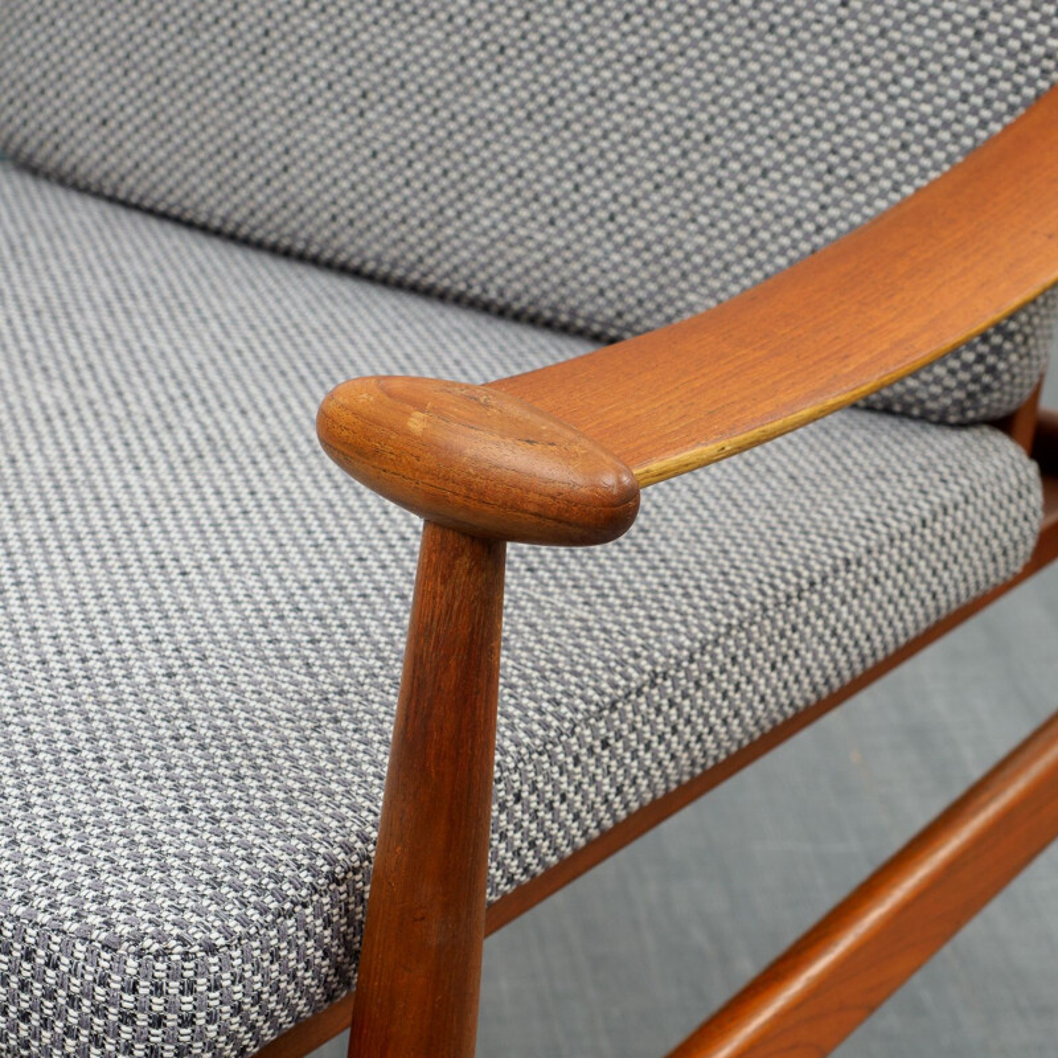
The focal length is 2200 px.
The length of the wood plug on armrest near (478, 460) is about 115 millimetres.
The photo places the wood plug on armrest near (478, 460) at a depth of 754 millimetres.
